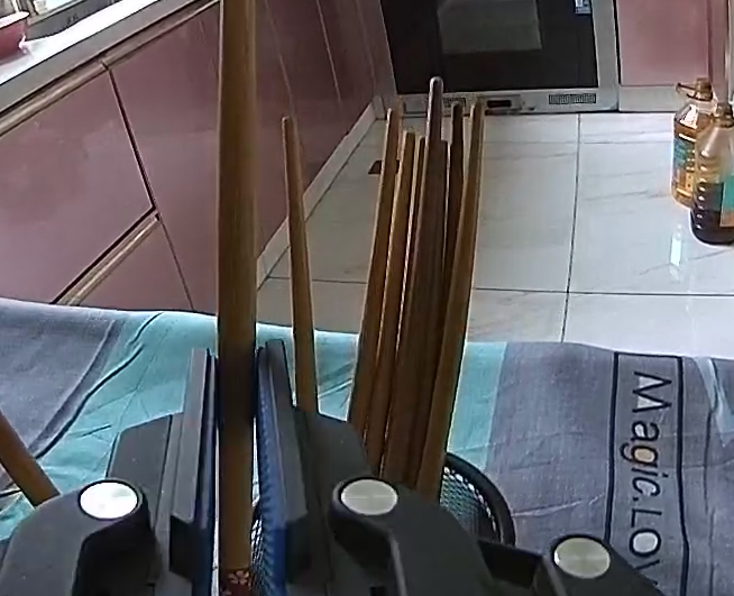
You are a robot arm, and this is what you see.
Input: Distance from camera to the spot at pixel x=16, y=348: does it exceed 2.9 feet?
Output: Nope.
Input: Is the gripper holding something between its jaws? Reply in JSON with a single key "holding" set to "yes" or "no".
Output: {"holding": "yes"}
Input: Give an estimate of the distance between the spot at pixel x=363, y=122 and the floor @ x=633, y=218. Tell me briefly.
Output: Looks like 3.5 feet.
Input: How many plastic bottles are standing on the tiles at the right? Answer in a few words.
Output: Two bottles
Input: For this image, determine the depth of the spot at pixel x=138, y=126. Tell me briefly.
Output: About 3.9 feet.
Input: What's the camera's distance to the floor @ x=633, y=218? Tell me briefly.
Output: Around 5.7 feet.
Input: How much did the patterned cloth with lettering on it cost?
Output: I can't tell the cloth's price from the photo.
